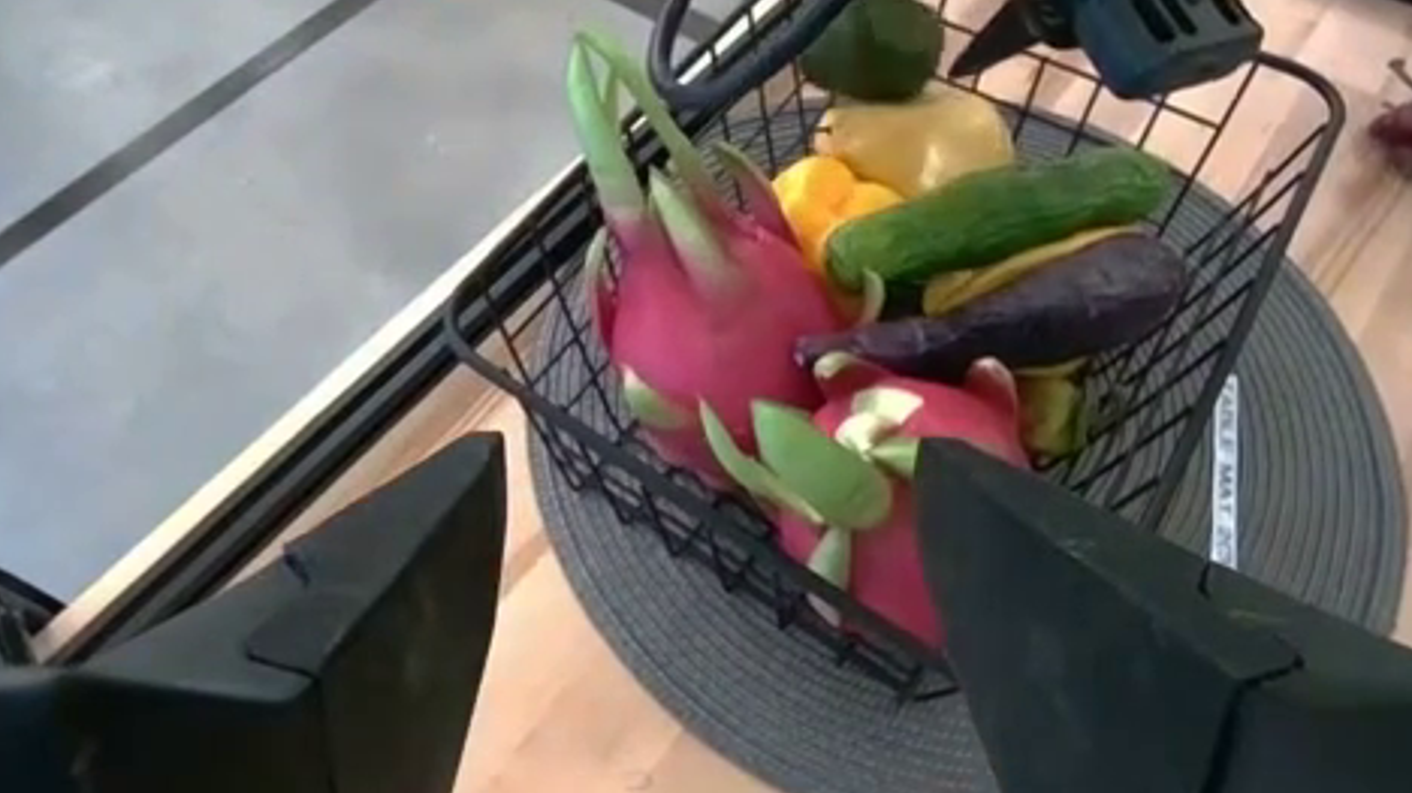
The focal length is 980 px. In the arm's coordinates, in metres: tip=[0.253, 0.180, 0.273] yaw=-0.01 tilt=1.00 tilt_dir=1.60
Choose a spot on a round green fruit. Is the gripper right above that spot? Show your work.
Round green fruit: pixel (879, 40)
Where the gripper would land: below the picture
Error right in the picture ≈ 0.082 m
Error up in the picture ≈ 0.295 m
Picture right, in the arm's axes = (cos(yaw), sin(yaw)) = (cos(-0.01), sin(-0.01)) = (1.000, -0.010)
Picture up, in the arm's axes = (-sin(yaw), cos(yaw)) = (0.010, 1.000)
Move = error right × picture right + error up × picture up = 0.082 × (1.000, -0.010) + 0.295 × (0.010, 1.000) = (0.085, 0.294) m
Target = tip + move = (0.253, 0.180) + (0.085, 0.294) = (0.338, 0.474) m
Length of the move = √(0.085² + 0.294²) = 0.306 m
Lined up (within 0.02 m)? 0.306 ≥ 0.02, so no
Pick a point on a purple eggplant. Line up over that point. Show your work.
Purple eggplant: pixel (1030, 312)
Where the gripper would land: below the picture
Error right in the picture ≈ 0.116 m
Error up in the picture ≈ 0.158 m
Picture right, in the arm's axes = (cos(yaw), sin(yaw)) = (cos(-0.01), sin(-0.01)) = (1.000, -0.010)
Picture up, in the arm's axes = (-sin(yaw), cos(yaw)) = (0.010, 1.000)
Move = error right × picture right + error up × picture up = 0.116 × (1.000, -0.010) + 0.158 × (0.010, 1.000) = (0.118, 0.157) m
Target = tip + move = (0.253, 0.180) + (0.118, 0.157) = (0.371, 0.337) m
Length of the move = √(0.118² + 0.157²) = 0.196 m
Lined up already (within 0.02 m)? 0.196 ≥ 0.02, so no
